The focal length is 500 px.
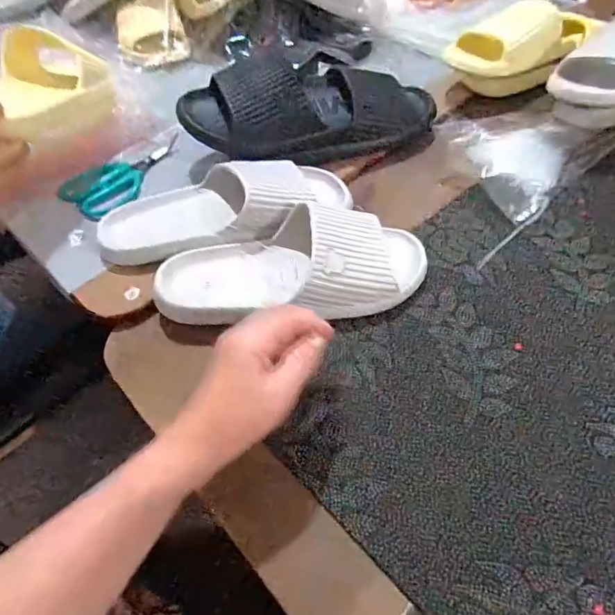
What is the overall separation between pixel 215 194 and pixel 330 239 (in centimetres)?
15.9

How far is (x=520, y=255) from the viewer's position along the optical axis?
0.52 meters

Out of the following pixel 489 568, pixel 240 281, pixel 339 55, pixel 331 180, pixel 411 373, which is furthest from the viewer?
pixel 339 55

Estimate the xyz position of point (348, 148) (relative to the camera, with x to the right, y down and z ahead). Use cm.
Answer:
(4.7, -18.2, 57.9)

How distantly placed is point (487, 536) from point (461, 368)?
136mm

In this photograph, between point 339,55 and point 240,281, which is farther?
point 339,55

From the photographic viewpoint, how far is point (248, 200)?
48.1 centimetres

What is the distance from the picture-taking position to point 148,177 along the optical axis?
0.62m

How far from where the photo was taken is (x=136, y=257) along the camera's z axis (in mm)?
517

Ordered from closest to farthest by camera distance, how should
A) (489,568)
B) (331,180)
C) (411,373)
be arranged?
1. (489,568)
2. (411,373)
3. (331,180)

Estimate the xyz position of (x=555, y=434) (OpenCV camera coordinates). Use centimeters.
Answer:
(19.6, 10.0, 39.7)

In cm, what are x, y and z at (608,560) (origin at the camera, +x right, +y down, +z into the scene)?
(20.5, 17.2, 34.3)

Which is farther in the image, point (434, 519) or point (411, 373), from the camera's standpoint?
point (411, 373)

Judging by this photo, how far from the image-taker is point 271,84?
0.54 meters

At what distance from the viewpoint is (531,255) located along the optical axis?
0.51 m

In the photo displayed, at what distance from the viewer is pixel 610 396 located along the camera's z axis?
16.48 inches

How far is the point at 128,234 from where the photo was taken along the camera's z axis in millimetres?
512

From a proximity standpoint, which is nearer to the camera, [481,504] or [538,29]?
[481,504]

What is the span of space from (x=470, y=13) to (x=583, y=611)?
812mm

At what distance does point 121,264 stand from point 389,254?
27.0 cm

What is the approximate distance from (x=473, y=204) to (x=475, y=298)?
0.437 feet

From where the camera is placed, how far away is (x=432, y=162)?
587 mm

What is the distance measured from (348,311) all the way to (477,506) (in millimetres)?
187
